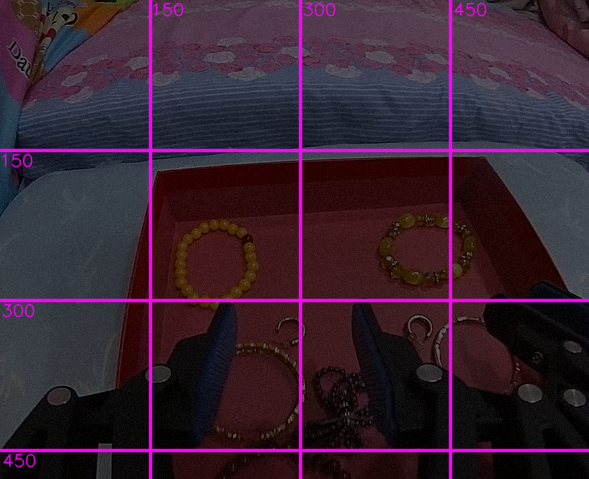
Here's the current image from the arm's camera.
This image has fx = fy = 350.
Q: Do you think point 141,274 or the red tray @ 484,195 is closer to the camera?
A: Point 141,274.
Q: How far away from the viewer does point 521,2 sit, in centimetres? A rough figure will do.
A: ~75 centimetres.
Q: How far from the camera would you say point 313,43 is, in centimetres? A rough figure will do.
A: ~40 centimetres.
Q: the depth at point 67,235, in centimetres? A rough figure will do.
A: ~24 centimetres.
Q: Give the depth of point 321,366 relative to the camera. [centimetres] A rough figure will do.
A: ~18 centimetres.
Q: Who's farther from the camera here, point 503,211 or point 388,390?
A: Point 503,211.
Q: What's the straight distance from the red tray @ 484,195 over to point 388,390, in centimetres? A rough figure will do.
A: ~21 centimetres.
